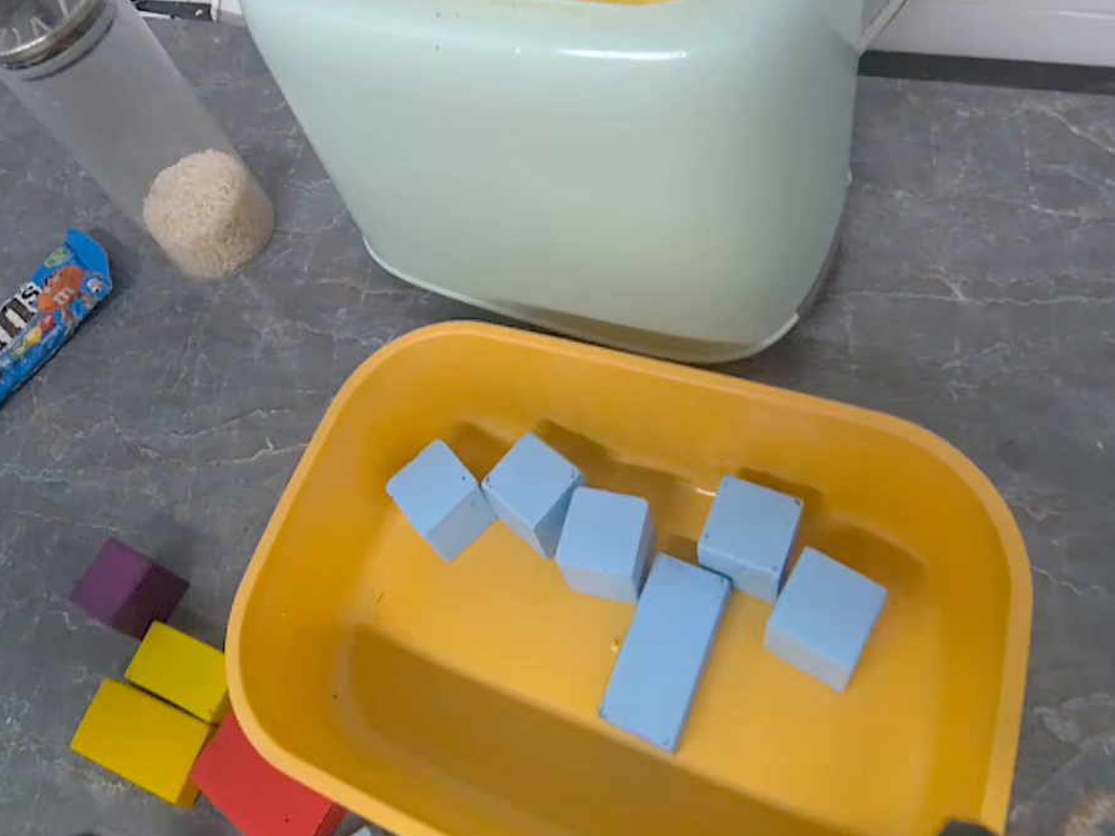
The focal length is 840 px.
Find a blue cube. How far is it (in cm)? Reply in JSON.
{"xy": [754, 517], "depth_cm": 30.0}
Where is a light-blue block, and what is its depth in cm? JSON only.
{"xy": [670, 637], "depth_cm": 30.0}
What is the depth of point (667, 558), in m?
0.315
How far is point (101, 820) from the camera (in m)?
0.343
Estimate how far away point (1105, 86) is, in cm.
39.2
